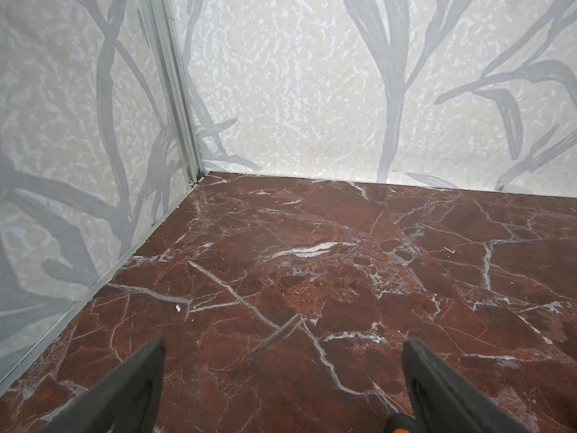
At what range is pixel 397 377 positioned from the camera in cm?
19.7

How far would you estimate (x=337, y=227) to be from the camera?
34.6 cm

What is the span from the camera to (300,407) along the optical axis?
7.09 inches

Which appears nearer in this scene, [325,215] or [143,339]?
[143,339]

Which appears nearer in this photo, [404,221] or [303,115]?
[404,221]

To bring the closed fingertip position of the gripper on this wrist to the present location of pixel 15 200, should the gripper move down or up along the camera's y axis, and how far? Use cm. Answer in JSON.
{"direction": "up", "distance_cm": 6.6}

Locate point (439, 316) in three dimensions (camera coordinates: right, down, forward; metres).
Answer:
(0.145, 0.090, 0.239)

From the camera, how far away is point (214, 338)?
22.0 centimetres

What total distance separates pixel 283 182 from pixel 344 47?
0.224m

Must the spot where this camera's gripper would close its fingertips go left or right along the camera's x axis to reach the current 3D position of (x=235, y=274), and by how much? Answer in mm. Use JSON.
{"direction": "left", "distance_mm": 59}

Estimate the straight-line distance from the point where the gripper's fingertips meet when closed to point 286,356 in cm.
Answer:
12.9

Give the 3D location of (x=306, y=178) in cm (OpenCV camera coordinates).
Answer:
(3.7, -7.3, 50.5)

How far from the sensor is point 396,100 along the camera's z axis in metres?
0.409

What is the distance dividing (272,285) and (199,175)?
34.3 centimetres

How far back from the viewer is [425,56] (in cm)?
37.3

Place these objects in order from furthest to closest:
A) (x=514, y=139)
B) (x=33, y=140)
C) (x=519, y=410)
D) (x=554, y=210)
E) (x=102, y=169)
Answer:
(x=514, y=139), (x=554, y=210), (x=102, y=169), (x=33, y=140), (x=519, y=410)

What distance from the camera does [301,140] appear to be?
1.541ft

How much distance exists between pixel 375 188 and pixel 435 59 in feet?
0.651

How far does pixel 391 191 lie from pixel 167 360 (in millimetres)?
387

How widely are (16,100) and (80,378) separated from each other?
25.6 cm

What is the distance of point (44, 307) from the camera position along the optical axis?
0.884ft

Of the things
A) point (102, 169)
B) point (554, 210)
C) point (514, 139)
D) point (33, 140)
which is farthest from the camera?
point (514, 139)

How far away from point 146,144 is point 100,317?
0.270 meters

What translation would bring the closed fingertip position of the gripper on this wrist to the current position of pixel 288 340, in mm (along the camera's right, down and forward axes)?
(3, 55, 124)

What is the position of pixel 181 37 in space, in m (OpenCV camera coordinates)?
(-0.182, -0.285, 0.406)

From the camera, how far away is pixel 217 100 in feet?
1.480
